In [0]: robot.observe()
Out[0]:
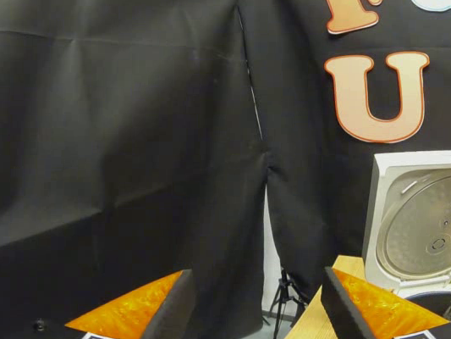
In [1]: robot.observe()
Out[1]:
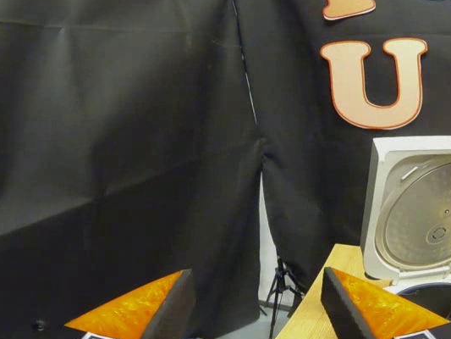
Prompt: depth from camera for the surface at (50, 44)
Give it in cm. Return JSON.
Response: {"estimate_cm": 38.3}

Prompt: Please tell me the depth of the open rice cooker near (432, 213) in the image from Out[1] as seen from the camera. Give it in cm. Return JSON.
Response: {"estimate_cm": 29.1}

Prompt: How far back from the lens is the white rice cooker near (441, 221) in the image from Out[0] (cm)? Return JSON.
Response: {"estimate_cm": 28.3}

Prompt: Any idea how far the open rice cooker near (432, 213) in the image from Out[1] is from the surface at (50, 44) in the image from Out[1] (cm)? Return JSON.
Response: {"estimate_cm": 71.5}

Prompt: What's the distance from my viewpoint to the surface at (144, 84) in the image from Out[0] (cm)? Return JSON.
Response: {"estimate_cm": 59.1}

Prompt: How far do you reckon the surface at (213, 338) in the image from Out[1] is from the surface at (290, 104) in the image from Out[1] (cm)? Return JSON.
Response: {"estimate_cm": 126.9}

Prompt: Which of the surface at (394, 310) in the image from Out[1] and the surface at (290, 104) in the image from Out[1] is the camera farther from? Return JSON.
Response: {"estimate": "surface at (290, 104) in the image from Out[1]"}

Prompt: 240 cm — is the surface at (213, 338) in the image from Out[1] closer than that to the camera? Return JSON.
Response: {"estimate": true}

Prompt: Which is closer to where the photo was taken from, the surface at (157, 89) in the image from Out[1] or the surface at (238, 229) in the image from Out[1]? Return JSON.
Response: {"estimate": "surface at (157, 89) in the image from Out[1]"}

